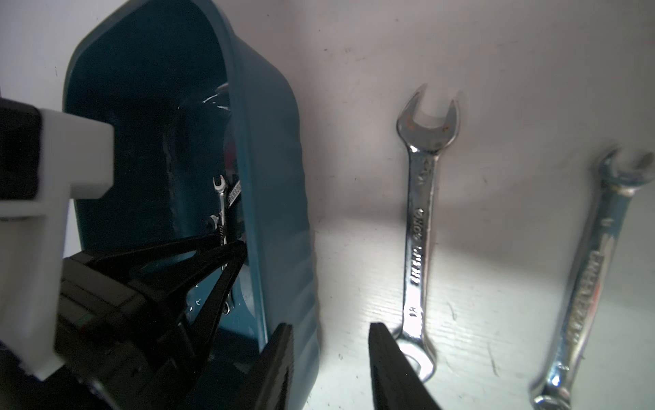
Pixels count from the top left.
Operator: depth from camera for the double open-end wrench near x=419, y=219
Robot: 12.1 cm
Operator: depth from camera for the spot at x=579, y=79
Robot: 9.3 cm
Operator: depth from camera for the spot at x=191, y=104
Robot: 18.0 cm
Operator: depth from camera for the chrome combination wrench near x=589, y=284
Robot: 9.8 cm
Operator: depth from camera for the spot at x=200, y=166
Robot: 19.0 cm
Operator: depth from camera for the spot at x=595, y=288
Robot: 9.8 cm
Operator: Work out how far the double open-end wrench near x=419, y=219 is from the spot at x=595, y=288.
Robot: 7.4 cm
